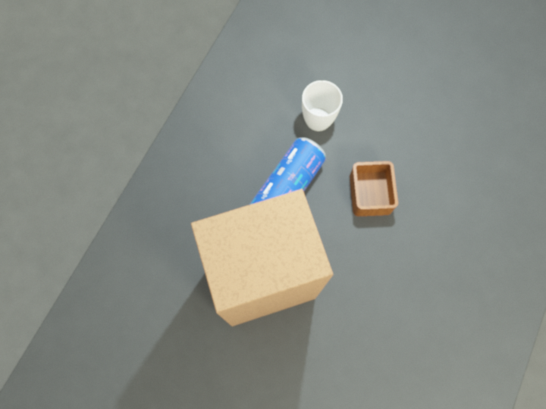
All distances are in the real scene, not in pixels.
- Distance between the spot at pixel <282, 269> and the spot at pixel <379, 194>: 29.7 cm
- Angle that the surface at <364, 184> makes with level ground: 0°
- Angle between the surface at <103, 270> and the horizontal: 0°
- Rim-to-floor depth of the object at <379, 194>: 3.4 cm
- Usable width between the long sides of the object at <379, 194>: 5.0 cm
